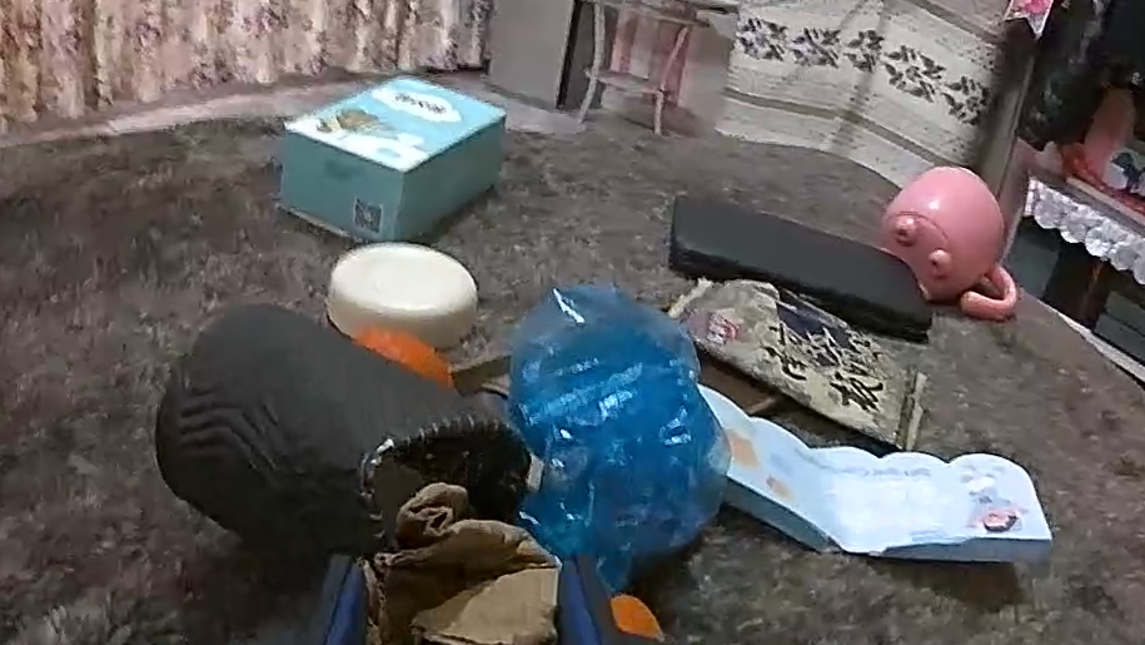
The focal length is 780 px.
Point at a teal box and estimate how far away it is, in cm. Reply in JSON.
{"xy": [392, 157], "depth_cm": 34.0}
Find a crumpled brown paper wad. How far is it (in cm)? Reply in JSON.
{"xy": [461, 639], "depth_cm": 11.6}
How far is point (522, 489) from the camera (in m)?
0.170
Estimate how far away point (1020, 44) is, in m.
1.477
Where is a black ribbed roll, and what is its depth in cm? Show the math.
Location: (292, 445)
Edge pixels: (284, 565), (382, 357)
Size in pixels = √((382 - 284)² + (565 - 357)²) = 230 px
Actual size ≈ 5.1 cm
Depth = focal length × actual size / size in pixels = 780 × 5.1 / 230 = 17.3 cm
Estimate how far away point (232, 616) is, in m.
0.181
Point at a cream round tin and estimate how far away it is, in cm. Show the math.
Location: (404, 294)
Edge pixels: (331, 282), (478, 303)
Size in pixels = √((478 - 331)² + (303 - 282)²) = 148 px
Actual size ≈ 5.9 cm
Depth = focal length × actual size / size in pixels = 780 × 5.9 / 148 = 31.1 cm
